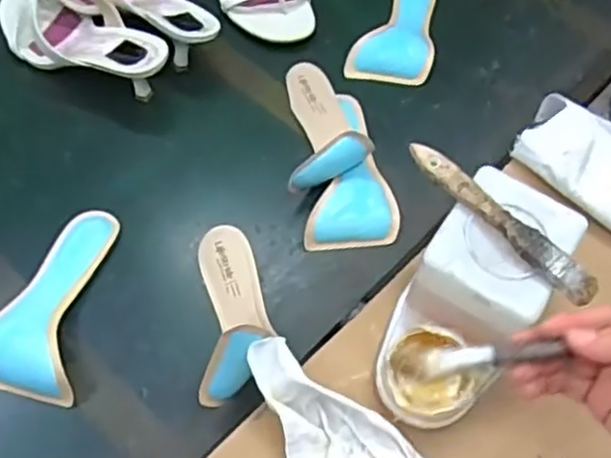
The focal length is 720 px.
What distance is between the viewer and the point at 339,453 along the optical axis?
0.557 meters

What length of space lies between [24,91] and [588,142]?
0.593 metres

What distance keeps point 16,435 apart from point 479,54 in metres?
0.620

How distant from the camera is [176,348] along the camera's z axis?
650mm

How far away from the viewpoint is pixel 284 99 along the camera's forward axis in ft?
2.586

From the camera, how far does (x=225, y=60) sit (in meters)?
0.812

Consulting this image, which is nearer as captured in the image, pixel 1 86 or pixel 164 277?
pixel 164 277

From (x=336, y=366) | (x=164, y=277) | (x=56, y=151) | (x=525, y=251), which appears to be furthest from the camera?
(x=56, y=151)

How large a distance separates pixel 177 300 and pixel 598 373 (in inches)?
15.15

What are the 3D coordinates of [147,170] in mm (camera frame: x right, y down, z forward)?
(-165, -61, 755)

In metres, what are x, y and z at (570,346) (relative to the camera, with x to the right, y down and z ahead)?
(0.149, 0.066, 0.398)

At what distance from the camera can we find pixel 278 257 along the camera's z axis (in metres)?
0.698

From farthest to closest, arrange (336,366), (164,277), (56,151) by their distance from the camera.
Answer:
(56,151) > (164,277) > (336,366)

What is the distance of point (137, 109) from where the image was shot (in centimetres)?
79.0

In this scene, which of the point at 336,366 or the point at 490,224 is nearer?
the point at 490,224

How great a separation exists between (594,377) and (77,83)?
0.619 metres

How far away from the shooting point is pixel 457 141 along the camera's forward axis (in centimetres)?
76.2

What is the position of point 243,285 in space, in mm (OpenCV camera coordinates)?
(-57, 52, 660)

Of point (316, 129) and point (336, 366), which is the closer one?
point (336, 366)

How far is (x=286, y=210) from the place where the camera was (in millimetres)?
720

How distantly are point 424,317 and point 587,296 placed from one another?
0.432 ft

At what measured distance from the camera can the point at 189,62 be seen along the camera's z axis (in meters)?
0.812

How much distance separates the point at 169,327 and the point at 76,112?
10.94 inches
